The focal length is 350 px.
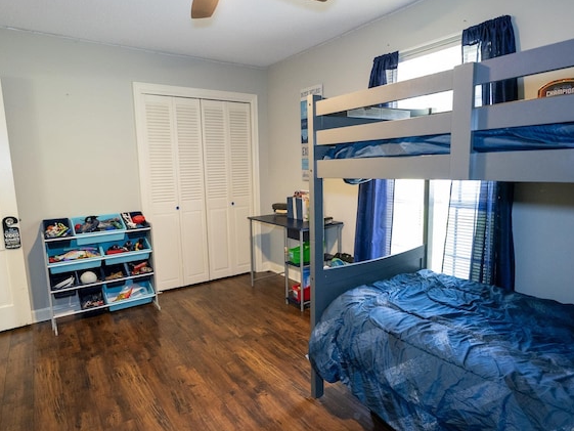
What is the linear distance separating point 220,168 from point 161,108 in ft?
2.99

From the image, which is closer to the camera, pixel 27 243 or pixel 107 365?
pixel 107 365

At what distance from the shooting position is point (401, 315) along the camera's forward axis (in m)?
1.73

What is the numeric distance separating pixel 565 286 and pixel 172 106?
3.59 meters

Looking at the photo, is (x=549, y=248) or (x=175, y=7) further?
(x=175, y=7)

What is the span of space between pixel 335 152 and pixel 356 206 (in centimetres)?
142

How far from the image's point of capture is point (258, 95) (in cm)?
421

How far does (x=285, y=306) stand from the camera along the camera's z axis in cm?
337

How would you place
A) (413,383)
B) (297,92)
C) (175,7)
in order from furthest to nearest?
(297,92), (175,7), (413,383)

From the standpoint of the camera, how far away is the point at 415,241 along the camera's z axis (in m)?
2.90

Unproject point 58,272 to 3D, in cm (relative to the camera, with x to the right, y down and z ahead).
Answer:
(-198, 50, 294)

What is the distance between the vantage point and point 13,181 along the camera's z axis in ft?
9.26

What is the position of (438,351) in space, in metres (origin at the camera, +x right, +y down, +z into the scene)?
(0.62, 0.56, 1.43)

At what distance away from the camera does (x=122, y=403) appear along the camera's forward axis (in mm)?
1990

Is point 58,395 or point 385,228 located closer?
point 58,395

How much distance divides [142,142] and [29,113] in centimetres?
95

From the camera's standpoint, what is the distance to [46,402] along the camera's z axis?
2.00 meters

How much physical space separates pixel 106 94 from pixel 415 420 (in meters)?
3.52

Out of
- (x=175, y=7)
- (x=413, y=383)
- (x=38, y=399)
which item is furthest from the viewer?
(x=175, y=7)

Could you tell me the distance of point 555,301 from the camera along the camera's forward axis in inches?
74.8

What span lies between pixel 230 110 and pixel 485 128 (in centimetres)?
325

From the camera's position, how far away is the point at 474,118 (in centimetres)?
124

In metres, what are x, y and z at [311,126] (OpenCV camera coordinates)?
(0.13, -0.48, 1.88)
